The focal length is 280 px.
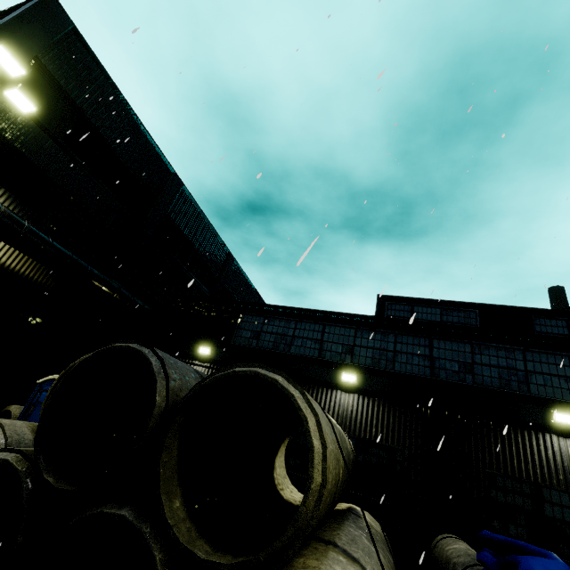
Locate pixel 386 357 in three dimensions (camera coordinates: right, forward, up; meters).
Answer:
(3.68, 10.29, -2.62)

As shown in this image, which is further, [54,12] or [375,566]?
[54,12]

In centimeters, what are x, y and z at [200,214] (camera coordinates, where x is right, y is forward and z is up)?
(-594, 2012, 500)

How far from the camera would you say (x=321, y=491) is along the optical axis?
285cm

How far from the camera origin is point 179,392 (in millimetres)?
4062

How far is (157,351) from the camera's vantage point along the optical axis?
14.0 ft

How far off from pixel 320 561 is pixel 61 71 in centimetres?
1685

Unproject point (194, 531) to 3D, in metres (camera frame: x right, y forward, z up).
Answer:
(-0.99, 3.13, -2.71)

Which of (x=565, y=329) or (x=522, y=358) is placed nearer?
(x=522, y=358)

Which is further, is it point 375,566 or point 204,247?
point 204,247

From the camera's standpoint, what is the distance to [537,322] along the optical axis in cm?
1230

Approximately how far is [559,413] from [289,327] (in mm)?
8701

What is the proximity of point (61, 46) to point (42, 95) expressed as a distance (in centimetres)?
226

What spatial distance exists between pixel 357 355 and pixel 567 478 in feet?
20.2

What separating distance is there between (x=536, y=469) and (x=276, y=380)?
29.4 feet

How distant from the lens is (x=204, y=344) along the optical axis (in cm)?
1234

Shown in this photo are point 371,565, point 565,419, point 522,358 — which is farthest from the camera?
point 522,358

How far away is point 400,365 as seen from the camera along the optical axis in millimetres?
10039

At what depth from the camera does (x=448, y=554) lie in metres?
6.09

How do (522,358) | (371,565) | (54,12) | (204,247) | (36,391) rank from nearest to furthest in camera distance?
1. (371,565)
2. (36,391)
3. (522,358)
4. (54,12)
5. (204,247)

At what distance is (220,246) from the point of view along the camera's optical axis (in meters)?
22.7

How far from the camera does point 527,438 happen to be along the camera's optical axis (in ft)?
26.4

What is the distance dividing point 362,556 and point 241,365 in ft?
9.74
